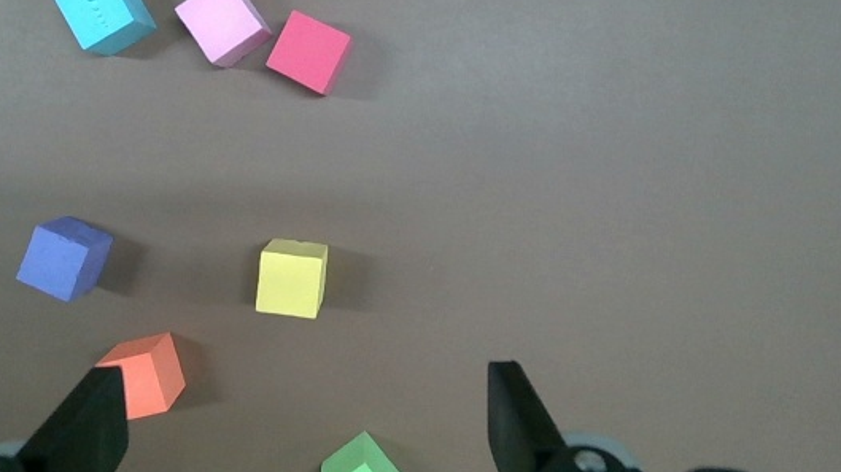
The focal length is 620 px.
With image rows numbered from the top starting at zero, is the row number of the purple block near [67, 251] larger than that of the pink block near [220, 13]?
yes

To push the purple block near [67, 251] toward the pink block near [220, 13], should I put my hand on the right or left side of the purple block near [67, 251], as seen from the camera?
left

To touch the pink block near [220, 13] and then the purple block near [67, 251], should the gripper travel to the left or right?
left

If a grasp were aimed at the exact centre of this view, on which side of the red block near [148, 359] would the gripper close, right or left?
right

